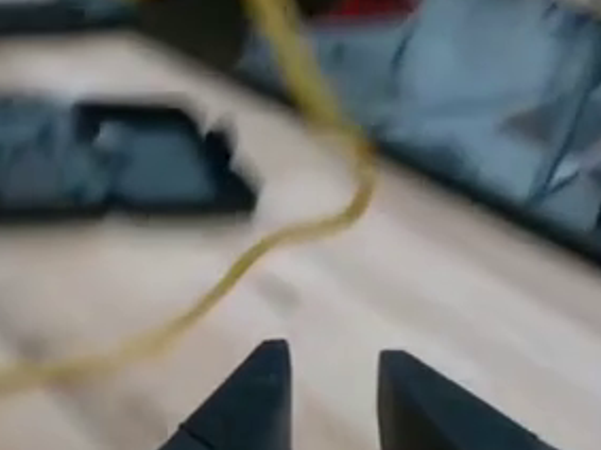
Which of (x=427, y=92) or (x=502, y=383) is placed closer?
(x=502, y=383)

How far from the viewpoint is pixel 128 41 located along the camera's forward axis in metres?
0.71

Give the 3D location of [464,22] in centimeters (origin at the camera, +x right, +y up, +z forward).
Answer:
(114.1, 141.7, 494.4)

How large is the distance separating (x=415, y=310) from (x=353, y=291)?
0.04 metres

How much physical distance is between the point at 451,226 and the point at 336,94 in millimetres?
2924

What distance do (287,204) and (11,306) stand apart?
20.7cm

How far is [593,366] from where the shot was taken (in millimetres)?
379

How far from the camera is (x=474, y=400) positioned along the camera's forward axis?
8.5cm

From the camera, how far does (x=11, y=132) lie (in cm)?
42.8

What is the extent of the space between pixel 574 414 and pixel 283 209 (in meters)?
0.22

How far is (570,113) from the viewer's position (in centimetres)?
288.4

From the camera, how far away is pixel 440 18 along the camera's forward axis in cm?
505.1

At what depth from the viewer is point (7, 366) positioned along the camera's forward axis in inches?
10.99

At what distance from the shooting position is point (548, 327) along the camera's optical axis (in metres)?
0.41

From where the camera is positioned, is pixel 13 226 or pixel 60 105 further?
pixel 60 105

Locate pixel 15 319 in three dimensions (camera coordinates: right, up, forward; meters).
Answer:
(-0.129, -0.043, 0.305)

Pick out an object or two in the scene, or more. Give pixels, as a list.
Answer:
- yellow cord (124,353)

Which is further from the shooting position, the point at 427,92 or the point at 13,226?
the point at 427,92
